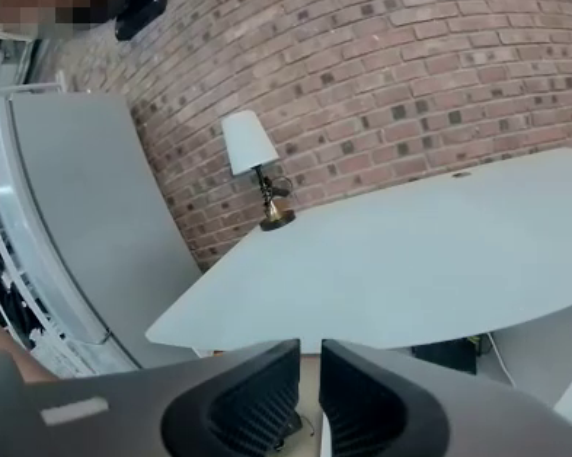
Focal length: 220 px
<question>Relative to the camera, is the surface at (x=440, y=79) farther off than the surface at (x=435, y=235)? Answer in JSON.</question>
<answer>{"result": true}</answer>
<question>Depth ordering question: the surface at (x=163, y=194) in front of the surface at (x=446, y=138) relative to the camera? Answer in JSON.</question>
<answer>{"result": false}</answer>
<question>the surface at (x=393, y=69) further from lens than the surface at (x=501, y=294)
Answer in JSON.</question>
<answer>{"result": true}</answer>
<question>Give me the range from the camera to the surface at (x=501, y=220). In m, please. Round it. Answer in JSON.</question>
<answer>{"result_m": 0.26}</answer>
